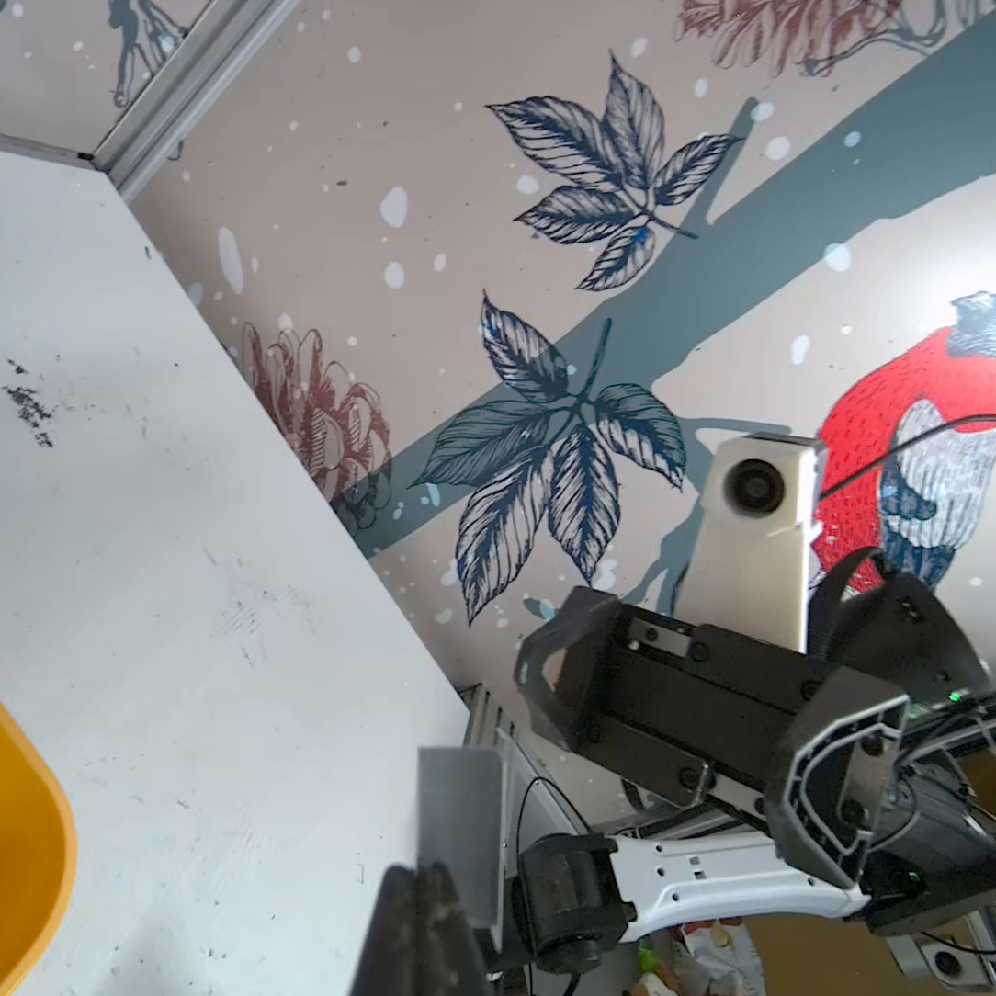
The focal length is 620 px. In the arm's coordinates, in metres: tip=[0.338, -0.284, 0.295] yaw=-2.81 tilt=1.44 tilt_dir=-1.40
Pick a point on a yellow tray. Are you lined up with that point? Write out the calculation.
Yellow tray: at (31, 811)
Spot straight below the gripper: (407, 896)
Offset right in the picture ≈ 0.017 m, after correcting for the viewing angle (in raw pixels, the point is left of the landing spot)
Offset up in the picture ≈ 0.104 m
Picture right, in the arm's axes = (cos(yaw), sin(yaw)) = (cos(-2.81), sin(-2.81)) = (-0.946, -0.326)
Picture up, in the arm's axes = (-sin(yaw), cos(yaw)) = (0.326, -0.946)
Move = offset right × picture right + offset up × picture up = 0.017 × (-0.946, -0.326) + 0.104 × (0.326, -0.946) = (0.018, -0.104) m
Goal = tip + move = (0.338, -0.284) + (0.018, -0.104) = (0.356, -0.388) m
Distance to move = √(0.018² + (-0.104)²) = 0.106 m
Lined up (within 0.02 m)? 0.106 ≥ 0.02, so no
